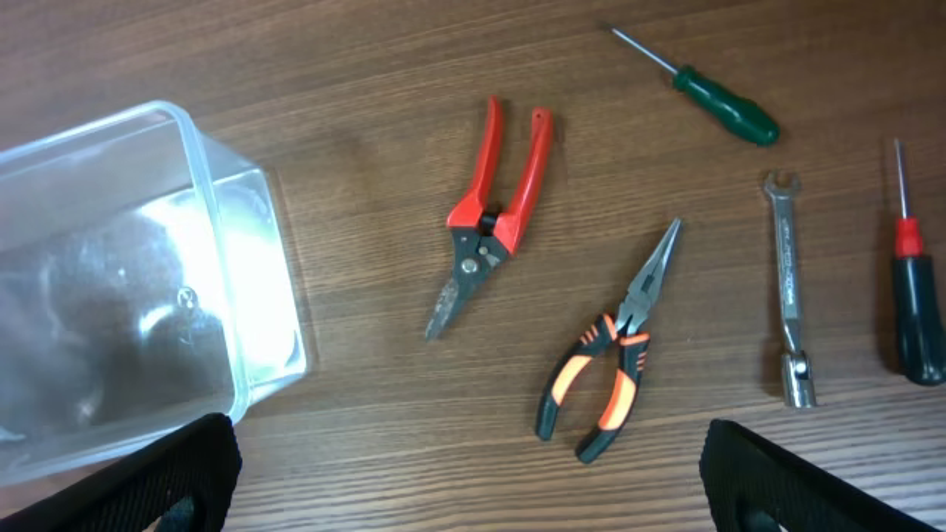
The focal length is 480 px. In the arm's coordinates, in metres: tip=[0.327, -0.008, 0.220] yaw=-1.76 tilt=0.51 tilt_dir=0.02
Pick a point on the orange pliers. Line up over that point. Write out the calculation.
Orange pliers: pixel (612, 330)
Spot straight below the gripper: (508, 339)
Error right in the picture ≈ 0.066 m
Error up in the picture ≈ 0.008 m
Picture right, in the arm's axes = (cos(yaw), sin(yaw)) = (cos(-1.76), sin(-1.76)) = (-0.188, -0.982)
Picture up, in the arm's axes = (-sin(yaw), cos(yaw)) = (0.982, -0.188)
Move = error right × picture right + error up × picture up = 0.066 × (-0.188, -0.982) + 0.008 × (0.982, -0.188) = (-0.005, -0.066) m
Goal = tip + move = (0.327, -0.008) + (-0.005, -0.066) = (0.322, -0.074) m
Length of the move = √((-0.005)² + (-0.066)²) = 0.066 m
Lined up to begin with (within 0.02 m)? 0.066 ≥ 0.02, so no
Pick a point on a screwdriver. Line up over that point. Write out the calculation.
Screwdriver: pixel (921, 346)
Spot straight below the gripper: (508, 339)
Error right in the picture ≈ 0.244 m
Error up in the picture ≈ 0.002 m
Picture right, in the arm's axes = (cos(yaw), sin(yaw)) = (cos(-1.76), sin(-1.76)) = (-0.188, -0.982)
Picture up, in the arm's axes = (-sin(yaw), cos(yaw)) = (0.982, -0.188)
Move = error right × picture right + error up × picture up = 0.244 × (-0.188, -0.982) + 0.002 × (0.982, -0.188) = (-0.044, -0.240) m
Goal = tip + move = (0.327, -0.008) + (-0.044, -0.240) = (0.283, -0.248) m
Length of the move = √((-0.044)² + (-0.240)²) = 0.244 m
Lined up to begin with (within 0.02 m)? 0.244 ≥ 0.02, so no
